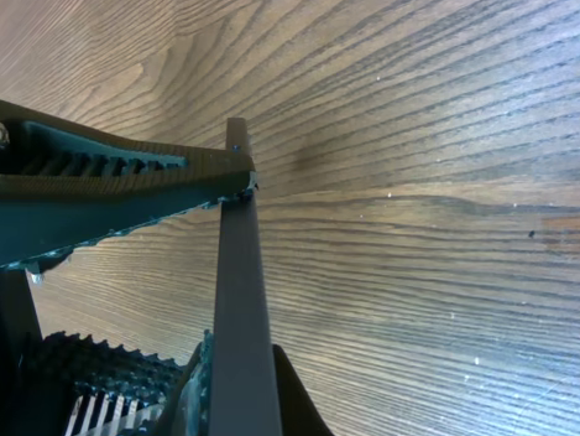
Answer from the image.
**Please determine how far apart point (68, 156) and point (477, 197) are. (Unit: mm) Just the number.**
166

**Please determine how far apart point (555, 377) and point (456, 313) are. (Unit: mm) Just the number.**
44

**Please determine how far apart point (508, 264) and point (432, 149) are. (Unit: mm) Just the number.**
61

